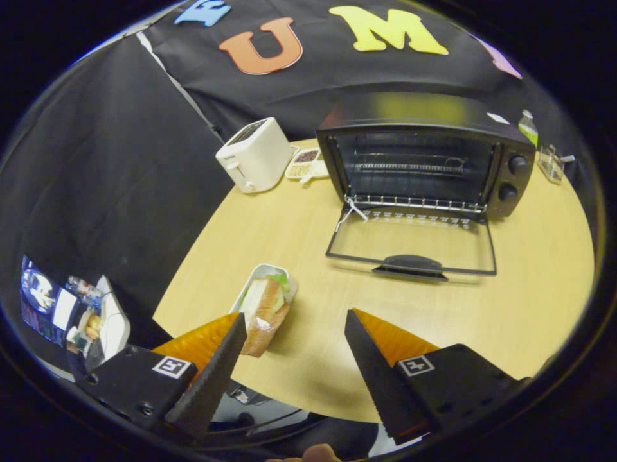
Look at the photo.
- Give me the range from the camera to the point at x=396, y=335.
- about 3.9 inches
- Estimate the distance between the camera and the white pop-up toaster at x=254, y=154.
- about 17.3 inches
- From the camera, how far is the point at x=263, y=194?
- about 21.6 inches
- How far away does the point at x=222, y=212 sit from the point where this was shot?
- about 22.1 inches
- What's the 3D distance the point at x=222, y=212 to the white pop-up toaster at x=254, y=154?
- about 8.9 inches
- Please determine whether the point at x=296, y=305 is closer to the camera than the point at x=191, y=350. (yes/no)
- no
